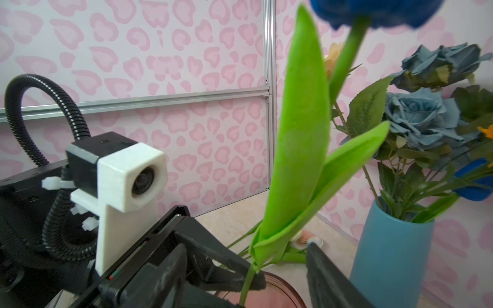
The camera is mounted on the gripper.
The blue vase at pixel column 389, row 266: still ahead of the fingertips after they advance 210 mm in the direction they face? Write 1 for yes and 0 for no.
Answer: 0
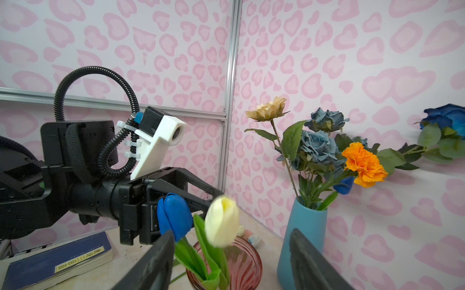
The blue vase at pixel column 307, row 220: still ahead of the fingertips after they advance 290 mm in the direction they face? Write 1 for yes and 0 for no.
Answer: 0
